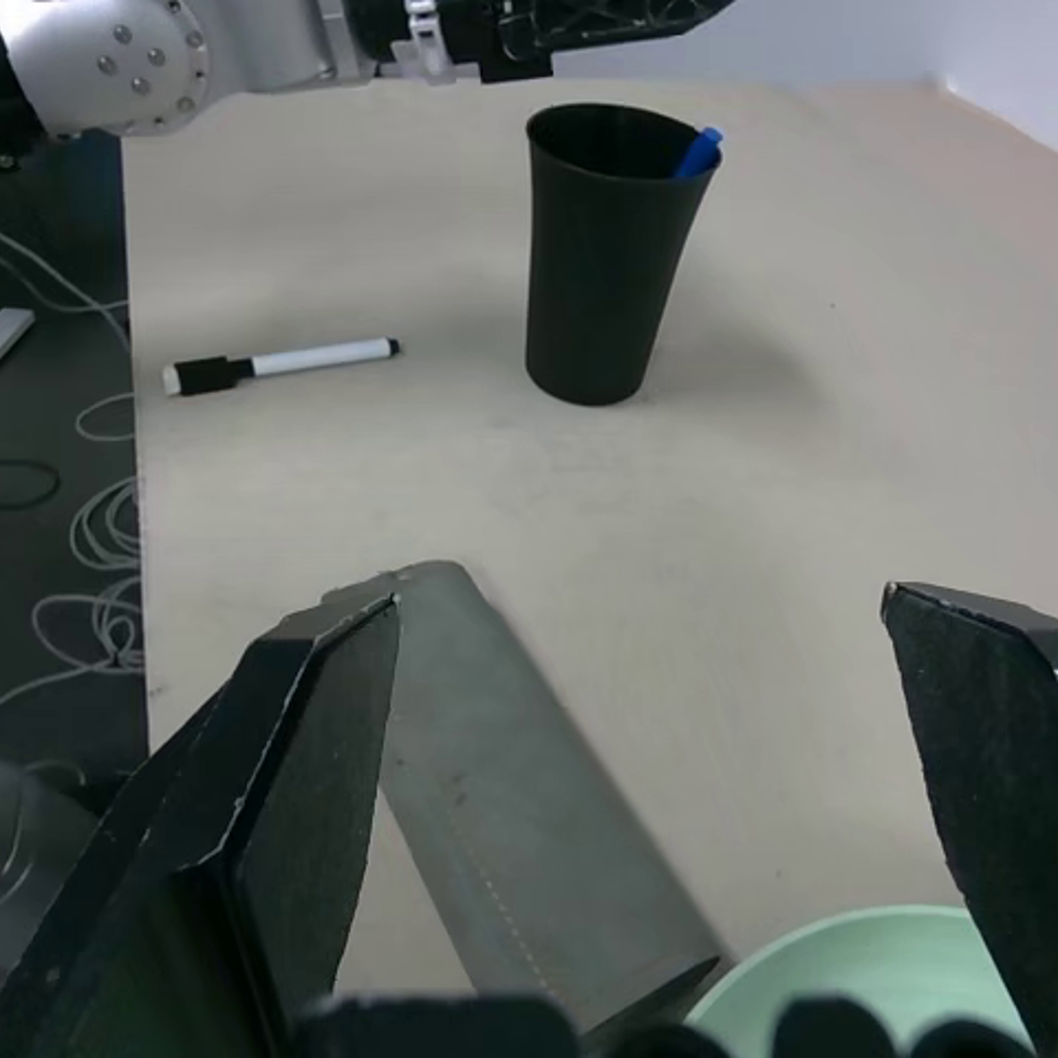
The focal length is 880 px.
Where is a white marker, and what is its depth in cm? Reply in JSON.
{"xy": [192, 375], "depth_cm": 39.4}
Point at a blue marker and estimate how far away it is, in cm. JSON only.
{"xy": [702, 155], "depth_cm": 36.6}
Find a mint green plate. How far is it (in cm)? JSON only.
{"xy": [918, 964], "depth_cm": 22.5}
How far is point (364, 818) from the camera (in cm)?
8.8
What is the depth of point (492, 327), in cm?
45.8
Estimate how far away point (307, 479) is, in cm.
36.2
